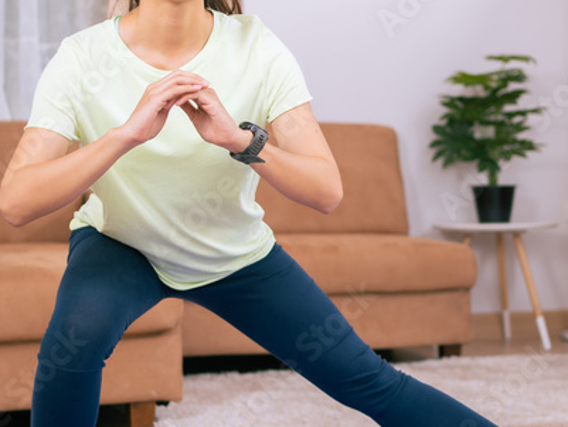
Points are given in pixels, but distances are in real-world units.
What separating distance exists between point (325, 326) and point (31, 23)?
2.87 metres

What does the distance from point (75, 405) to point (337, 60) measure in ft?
9.97

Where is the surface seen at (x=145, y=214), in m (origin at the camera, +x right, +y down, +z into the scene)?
(-0.22, 0.00, 1.84)

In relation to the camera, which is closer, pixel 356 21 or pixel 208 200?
pixel 208 200

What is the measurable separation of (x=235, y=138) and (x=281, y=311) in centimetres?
38

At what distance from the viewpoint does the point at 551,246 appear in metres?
4.88

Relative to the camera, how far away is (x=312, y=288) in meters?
1.98

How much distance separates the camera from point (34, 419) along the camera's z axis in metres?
1.83

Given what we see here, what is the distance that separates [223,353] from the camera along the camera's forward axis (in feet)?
12.3

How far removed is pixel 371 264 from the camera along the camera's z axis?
12.6 feet

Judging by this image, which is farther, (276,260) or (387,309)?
(387,309)

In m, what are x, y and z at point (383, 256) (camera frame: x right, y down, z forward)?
(0.33, 0.14, 3.85)

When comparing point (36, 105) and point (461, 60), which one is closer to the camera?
point (36, 105)

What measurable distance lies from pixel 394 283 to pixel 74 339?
2.21 m

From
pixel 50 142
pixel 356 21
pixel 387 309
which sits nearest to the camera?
pixel 50 142

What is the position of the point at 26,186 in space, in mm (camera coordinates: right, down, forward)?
(-378, -40, 1716)

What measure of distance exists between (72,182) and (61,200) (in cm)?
6

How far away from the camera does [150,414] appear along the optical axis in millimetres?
2986

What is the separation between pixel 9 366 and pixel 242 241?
120 cm

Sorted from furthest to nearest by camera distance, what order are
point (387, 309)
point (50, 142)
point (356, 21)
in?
point (356, 21) → point (387, 309) → point (50, 142)

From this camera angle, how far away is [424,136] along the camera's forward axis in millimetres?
4745

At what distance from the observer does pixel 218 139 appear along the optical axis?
165cm

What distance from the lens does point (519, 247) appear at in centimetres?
445
